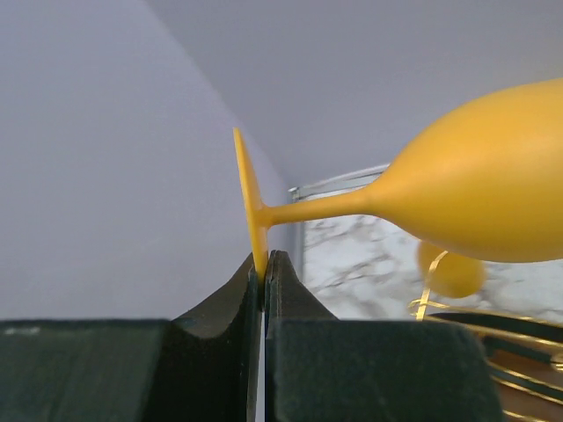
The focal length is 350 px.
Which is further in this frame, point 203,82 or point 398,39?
point 203,82

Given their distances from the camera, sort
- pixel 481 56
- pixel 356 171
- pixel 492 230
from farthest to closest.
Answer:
pixel 356 171 > pixel 481 56 > pixel 492 230

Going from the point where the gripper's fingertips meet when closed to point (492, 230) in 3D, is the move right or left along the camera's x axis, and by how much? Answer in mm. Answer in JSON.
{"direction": "right", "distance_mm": 86}

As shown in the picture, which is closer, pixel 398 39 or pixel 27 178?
pixel 27 178

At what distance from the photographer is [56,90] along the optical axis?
31.1cm

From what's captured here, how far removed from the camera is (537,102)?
4.97 inches

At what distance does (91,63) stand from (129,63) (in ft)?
0.185

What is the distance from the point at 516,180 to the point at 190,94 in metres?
0.473

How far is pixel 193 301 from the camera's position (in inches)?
16.95

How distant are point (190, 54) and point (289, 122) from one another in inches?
8.24

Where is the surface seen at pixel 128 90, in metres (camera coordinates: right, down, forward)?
(-0.179, -0.144, 0.394)

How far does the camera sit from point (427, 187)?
5.26 inches

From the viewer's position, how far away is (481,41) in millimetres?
489

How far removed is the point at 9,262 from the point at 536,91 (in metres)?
0.335

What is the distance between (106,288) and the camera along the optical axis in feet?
1.063

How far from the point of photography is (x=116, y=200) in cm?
35.2

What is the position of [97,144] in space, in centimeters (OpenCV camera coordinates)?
(-18.7, -7.1, 34.2)

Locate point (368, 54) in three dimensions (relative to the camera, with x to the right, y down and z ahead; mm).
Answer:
(126, -243, 518)

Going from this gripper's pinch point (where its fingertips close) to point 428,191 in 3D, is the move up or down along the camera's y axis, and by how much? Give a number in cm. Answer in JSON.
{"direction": "up", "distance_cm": 2.8}

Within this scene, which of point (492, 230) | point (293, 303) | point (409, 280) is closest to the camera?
point (293, 303)

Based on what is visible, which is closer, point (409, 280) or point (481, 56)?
point (481, 56)

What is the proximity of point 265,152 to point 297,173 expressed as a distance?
9.9cm

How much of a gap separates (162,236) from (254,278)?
0.321 metres

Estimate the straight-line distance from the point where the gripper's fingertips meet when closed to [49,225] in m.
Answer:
0.233

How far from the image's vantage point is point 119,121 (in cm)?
37.2

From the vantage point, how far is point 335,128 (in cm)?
65.5

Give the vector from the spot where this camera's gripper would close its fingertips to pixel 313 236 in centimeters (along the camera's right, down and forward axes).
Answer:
(6.7, 2.6, 56.7)
